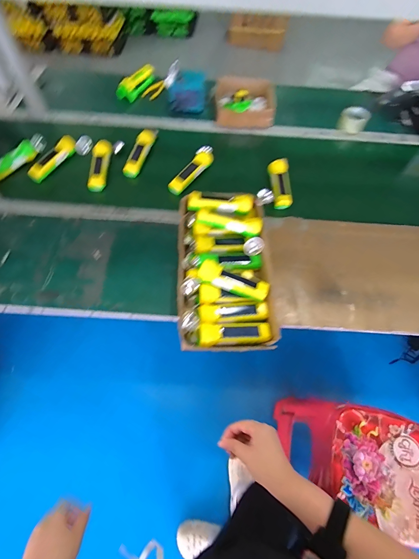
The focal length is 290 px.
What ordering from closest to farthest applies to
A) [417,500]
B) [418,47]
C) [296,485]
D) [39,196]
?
[296,485] < [417,500] < [39,196] < [418,47]

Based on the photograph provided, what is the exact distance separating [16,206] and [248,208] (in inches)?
26.02

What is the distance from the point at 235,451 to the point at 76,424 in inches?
52.89

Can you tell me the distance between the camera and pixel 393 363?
136.5cm

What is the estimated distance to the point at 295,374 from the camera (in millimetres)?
1343

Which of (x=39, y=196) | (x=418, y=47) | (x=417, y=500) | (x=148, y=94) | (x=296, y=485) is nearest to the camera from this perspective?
(x=296, y=485)

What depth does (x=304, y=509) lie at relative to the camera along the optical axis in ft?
1.183

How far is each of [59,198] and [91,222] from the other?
0.584ft

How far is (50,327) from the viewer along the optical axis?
1438mm

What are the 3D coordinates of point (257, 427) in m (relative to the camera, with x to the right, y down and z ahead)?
(0.071, 0.222, 0.435)

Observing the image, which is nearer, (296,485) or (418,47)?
(296,485)

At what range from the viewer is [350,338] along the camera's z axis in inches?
52.72

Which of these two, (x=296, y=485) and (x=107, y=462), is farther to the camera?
(x=107, y=462)

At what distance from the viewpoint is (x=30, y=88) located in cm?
109.4

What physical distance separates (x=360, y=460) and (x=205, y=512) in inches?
28.92

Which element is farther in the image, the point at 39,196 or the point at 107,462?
the point at 107,462

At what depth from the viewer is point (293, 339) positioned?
4.310 feet

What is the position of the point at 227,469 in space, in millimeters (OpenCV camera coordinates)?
(74, 773, 1176)

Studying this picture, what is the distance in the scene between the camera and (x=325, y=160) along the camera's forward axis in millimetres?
1004

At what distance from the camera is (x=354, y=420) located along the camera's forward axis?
2.665ft

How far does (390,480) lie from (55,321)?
145.4cm

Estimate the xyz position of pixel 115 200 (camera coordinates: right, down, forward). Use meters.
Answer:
(-0.309, -0.259, 0.953)

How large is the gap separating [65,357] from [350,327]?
53.21 inches
